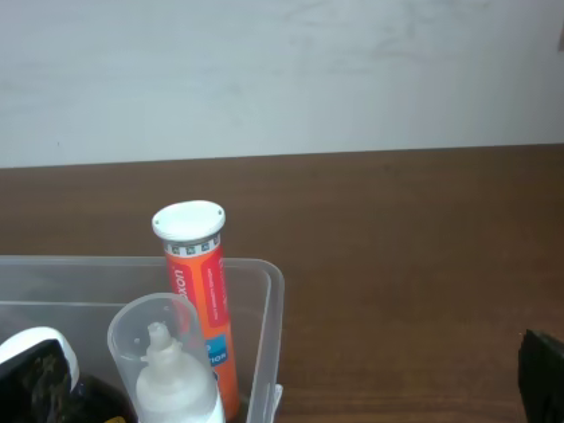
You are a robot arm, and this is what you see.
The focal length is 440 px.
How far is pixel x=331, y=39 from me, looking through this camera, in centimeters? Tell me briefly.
Relative to the camera, pixel x=331, y=39 sits at a depth of 55.0 centimeters.
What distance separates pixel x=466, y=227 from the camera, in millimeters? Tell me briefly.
The distance from the camera to pixel x=466, y=227 is 443 millimeters.
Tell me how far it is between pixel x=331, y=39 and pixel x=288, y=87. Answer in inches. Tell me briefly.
The distance from pixel x=331, y=39 to pixel x=288, y=87 is 3.2 inches.
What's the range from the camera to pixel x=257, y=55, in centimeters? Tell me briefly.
The camera sees pixel x=257, y=55 at a depth of 56.0 centimeters.
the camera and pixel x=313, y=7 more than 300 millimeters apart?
Yes.
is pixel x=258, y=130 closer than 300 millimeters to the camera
No.
